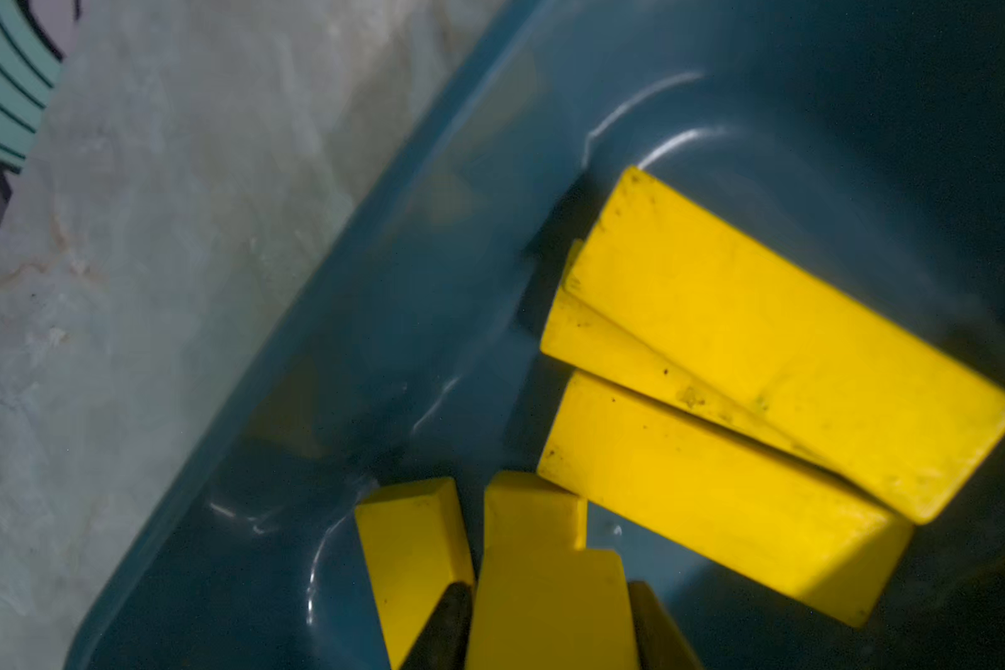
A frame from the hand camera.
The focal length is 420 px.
[request] will need to grip the short yellow block at (777, 520), how wide is it
(in mm)
[reply] About 32 millimeters, judging by the image.
[request] Longest visible extent of the short yellow block at (777, 520)? (in mm)
[reply] That's around 91 millimeters.
